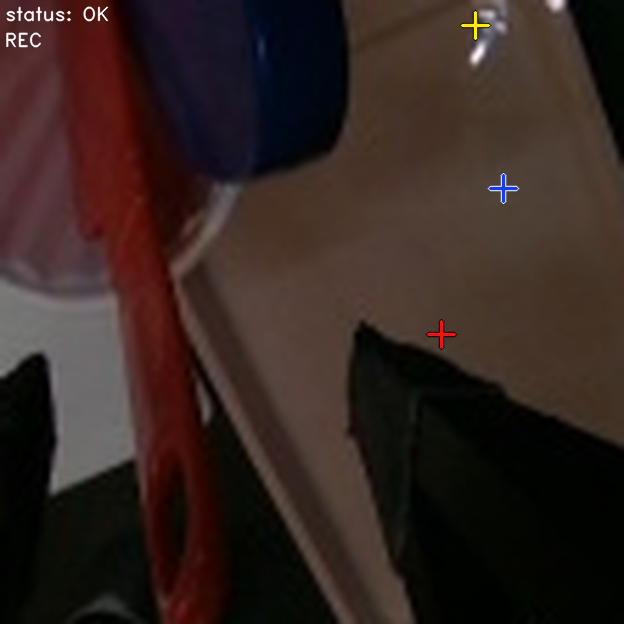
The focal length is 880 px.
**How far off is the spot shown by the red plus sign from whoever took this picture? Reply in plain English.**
Around 32.9 centimetres.

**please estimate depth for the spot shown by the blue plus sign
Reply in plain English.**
Around 30.1 centimetres.

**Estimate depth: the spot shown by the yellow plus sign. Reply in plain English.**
Depth: 27.8 centimetres.

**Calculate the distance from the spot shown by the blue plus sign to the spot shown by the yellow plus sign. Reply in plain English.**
Roughly 4.4 centimetres in a straight line.

